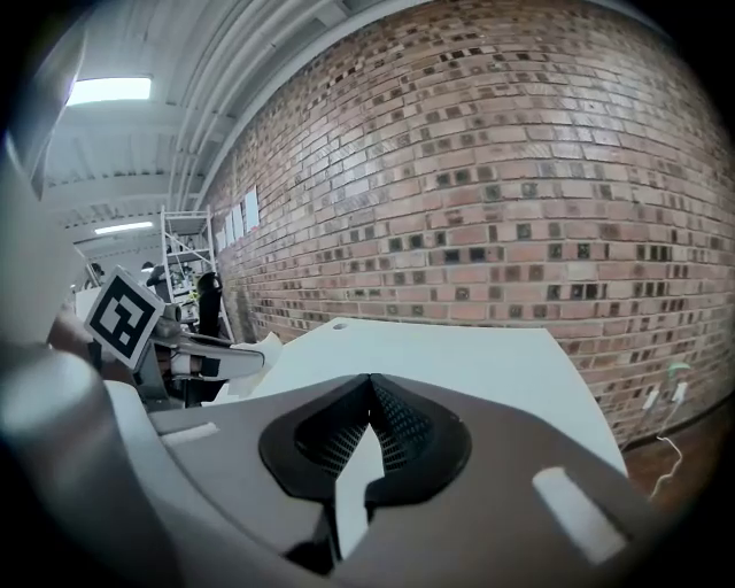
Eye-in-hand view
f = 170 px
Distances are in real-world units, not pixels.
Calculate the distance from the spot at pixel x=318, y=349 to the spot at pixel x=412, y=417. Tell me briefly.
The distance is about 19.4 inches.
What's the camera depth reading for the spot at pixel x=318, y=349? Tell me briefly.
It's 20.0 inches away.
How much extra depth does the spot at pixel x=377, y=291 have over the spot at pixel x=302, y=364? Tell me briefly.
By about 9.5 inches.
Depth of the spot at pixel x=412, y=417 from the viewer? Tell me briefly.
The spot at pixel x=412, y=417 sits about 2.6 inches away.
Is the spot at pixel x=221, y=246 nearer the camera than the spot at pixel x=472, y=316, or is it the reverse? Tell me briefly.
I'd say the spot at pixel x=472, y=316.
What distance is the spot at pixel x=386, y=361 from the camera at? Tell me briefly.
I'd say 16.1 inches.
